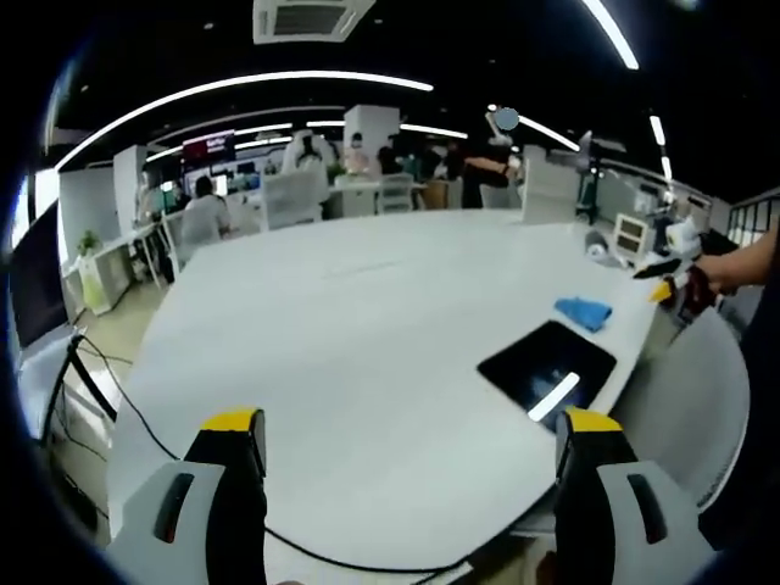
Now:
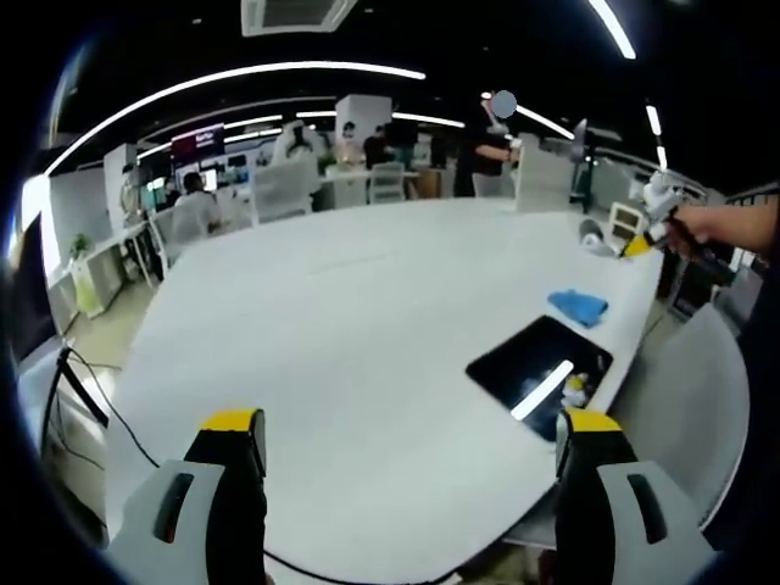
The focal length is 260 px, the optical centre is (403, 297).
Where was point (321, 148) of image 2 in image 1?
[330, 157]
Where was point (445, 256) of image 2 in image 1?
[454, 264]
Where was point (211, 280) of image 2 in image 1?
[222, 282]
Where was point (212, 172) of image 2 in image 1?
[223, 177]
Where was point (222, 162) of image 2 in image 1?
[231, 169]
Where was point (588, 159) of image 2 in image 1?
[593, 170]
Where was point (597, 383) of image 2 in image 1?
[601, 384]
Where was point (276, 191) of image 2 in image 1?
[285, 199]
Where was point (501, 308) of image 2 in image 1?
[509, 314]
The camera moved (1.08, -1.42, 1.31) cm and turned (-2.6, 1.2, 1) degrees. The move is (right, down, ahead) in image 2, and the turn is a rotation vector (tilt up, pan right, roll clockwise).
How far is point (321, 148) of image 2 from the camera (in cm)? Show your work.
Same point in image 1: (330, 157)
Lens distortion: too large to triangulate
Depth ≈ 226.2 cm
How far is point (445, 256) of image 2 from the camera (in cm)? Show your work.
Same point in image 1: (454, 264)
Lens distortion: small
Corrected for the turn = (454, 264) rotated by (2.6, -1.2, -1) degrees = (448, 251)
Parallax in y = 251 - 256 = -5 px, too small to triangulate
Depth ≈ 67.2 cm
